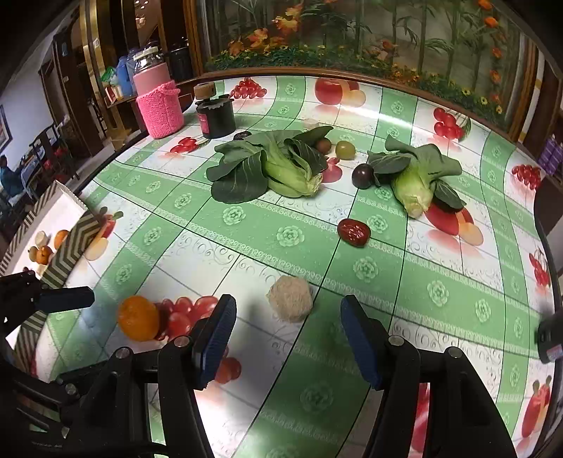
(1) Locate the beige chunk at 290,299 first; is the orange at 137,314 on its left or right side in the image?
Solution: Left.
(2) Check this for me: is the beige chunk narrower than 7 centimeters? Write 1 for yes and 0 for no.
Solution: 1
